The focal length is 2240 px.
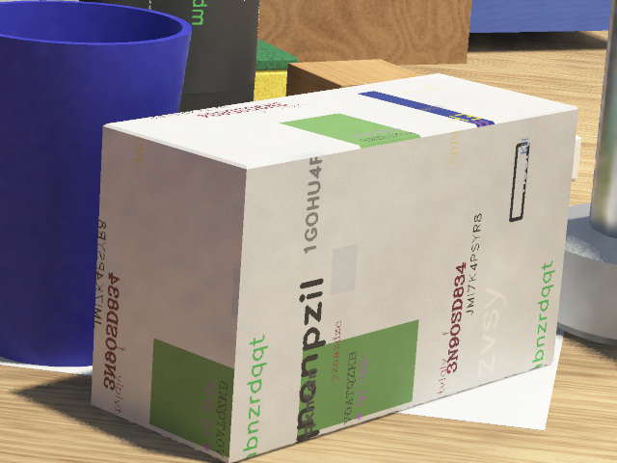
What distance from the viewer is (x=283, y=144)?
2.186 feet

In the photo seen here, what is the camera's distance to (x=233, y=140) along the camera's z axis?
667 mm

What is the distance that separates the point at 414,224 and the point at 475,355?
6.3cm

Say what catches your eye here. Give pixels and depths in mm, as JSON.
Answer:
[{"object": "box", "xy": [326, 258], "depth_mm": 671}]

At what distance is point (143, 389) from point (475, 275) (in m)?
0.119

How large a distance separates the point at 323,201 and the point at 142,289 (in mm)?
62

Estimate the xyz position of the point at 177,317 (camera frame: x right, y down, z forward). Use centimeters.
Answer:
(-3.9, 2.6, 66.6)

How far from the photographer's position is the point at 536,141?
73.5 cm

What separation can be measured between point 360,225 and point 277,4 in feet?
1.861

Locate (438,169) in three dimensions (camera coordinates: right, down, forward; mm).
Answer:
(41, -19, 701)

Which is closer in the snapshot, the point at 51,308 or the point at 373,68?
the point at 51,308

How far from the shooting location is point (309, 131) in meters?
0.685

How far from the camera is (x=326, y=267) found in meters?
0.672

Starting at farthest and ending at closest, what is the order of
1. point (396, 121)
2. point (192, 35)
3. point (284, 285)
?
point (192, 35) > point (396, 121) > point (284, 285)

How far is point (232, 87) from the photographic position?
3.228 feet

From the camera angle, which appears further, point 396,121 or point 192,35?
point 192,35

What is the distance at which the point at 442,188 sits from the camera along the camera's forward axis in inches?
27.72

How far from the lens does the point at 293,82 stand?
3.295ft
